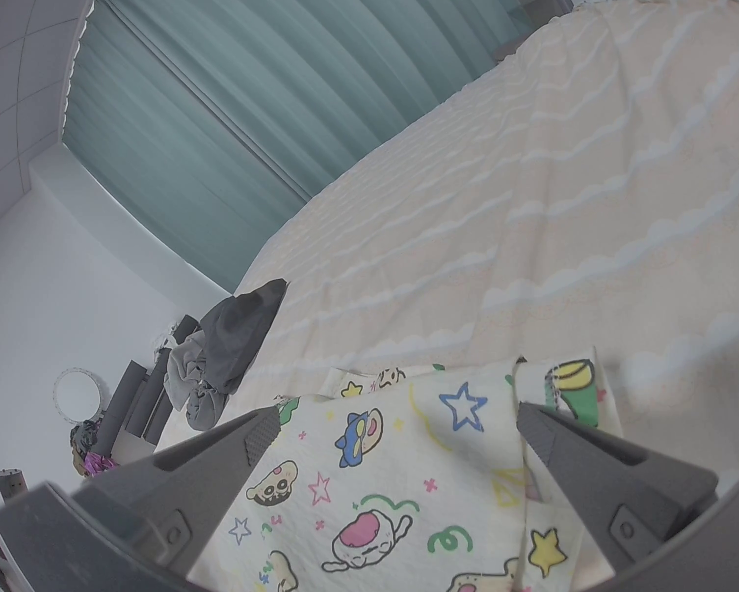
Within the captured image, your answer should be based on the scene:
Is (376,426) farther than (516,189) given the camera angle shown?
No

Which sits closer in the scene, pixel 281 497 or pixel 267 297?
pixel 281 497

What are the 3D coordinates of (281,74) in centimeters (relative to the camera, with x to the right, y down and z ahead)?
(-51.0, -119.1, 107.2)

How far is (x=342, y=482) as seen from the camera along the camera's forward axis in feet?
0.517

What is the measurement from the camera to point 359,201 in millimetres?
646

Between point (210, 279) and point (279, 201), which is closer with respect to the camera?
point (279, 201)

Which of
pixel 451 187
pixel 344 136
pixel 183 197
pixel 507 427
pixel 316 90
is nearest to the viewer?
pixel 507 427

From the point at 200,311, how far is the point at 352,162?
206.3 centimetres

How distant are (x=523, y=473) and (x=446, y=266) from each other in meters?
0.198

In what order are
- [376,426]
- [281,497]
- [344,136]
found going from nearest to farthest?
[376,426] → [281,497] → [344,136]

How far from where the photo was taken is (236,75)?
1.077 metres

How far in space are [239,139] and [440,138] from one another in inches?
57.01

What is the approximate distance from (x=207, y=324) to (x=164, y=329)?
2.196 m

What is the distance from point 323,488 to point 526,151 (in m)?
0.385

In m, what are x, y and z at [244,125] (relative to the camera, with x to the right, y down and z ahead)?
(-0.801, -1.041, 1.306)

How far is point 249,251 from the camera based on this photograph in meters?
2.148

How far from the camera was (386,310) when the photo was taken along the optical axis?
28.1 centimetres

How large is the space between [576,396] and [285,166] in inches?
70.66

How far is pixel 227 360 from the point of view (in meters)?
0.472

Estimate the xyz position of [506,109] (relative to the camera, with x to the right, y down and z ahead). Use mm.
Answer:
(252, -350, 364)

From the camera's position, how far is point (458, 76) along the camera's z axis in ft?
3.157

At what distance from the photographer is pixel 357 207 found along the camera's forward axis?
620mm

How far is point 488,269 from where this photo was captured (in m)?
0.208
